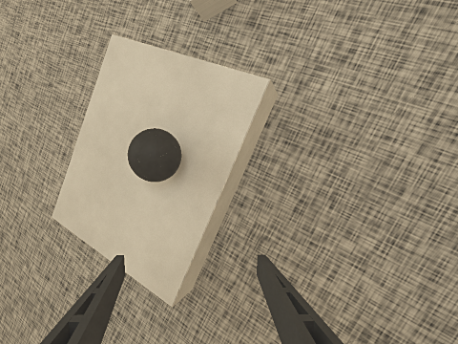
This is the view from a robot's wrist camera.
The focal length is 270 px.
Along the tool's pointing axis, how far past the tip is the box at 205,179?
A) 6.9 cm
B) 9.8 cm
B
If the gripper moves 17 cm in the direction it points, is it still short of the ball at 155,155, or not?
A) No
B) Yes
A
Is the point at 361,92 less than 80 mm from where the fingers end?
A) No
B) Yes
A
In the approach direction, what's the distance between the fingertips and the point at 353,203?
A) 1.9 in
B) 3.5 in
B
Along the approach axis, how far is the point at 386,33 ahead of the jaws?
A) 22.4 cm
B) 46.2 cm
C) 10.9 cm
C
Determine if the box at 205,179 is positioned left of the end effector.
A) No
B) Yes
A
